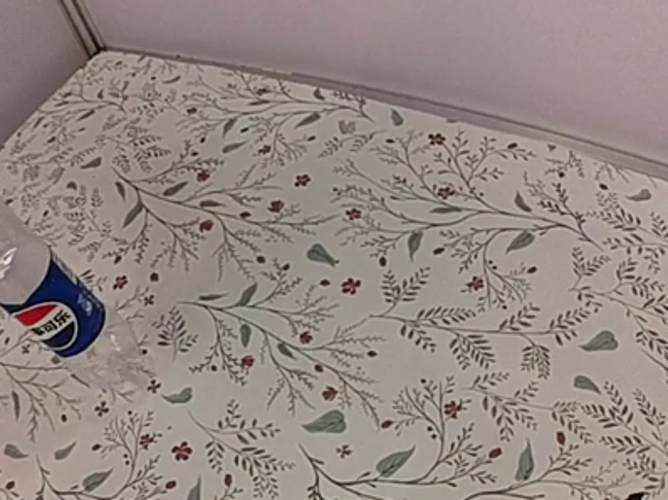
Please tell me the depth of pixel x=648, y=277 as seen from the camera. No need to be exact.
0.44 m.
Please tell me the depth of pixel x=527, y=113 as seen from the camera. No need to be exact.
0.57 m.
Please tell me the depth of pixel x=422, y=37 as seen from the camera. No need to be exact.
0.57 m.
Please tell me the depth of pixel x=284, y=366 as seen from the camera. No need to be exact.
0.46 m.
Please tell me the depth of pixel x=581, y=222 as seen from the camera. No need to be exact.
0.49 m.
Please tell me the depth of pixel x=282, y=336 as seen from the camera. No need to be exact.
0.48 m.
